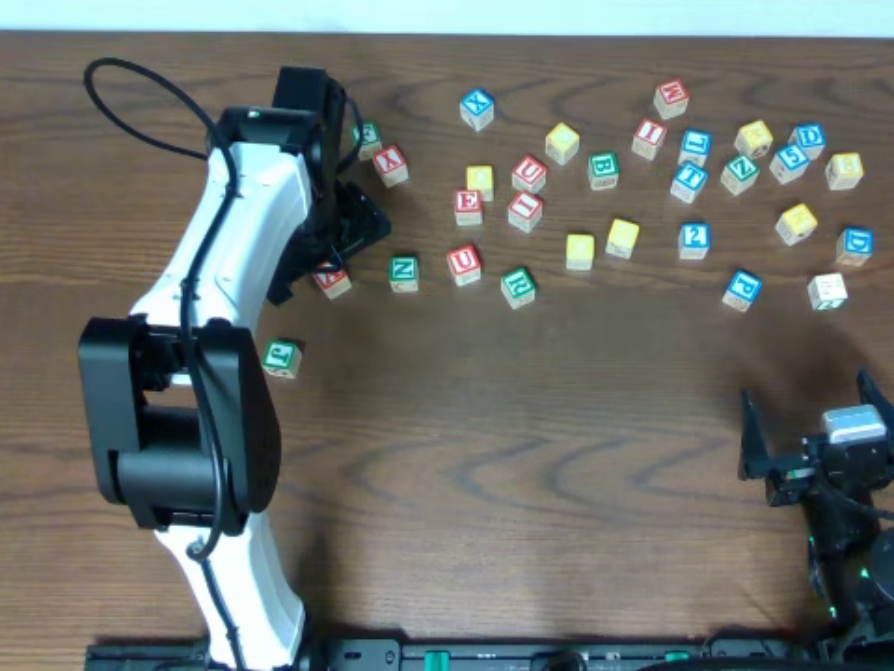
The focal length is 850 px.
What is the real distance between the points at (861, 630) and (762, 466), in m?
0.144
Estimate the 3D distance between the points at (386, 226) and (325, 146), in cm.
18.7
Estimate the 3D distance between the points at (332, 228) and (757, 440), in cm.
41.3
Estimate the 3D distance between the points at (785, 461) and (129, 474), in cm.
49.3
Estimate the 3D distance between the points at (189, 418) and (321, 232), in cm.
27.8
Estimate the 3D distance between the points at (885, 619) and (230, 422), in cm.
46.9
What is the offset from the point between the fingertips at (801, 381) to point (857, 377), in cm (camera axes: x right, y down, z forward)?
4.7, -0.4, -0.9
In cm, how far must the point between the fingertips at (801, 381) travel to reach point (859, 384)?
4.9
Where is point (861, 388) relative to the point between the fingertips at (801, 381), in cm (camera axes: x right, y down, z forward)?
5.0, 0.6, -0.9
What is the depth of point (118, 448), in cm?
49.2
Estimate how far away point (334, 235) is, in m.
0.775
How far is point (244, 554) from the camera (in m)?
0.567
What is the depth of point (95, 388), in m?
0.479
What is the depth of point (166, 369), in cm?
51.4
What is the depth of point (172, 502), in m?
0.507
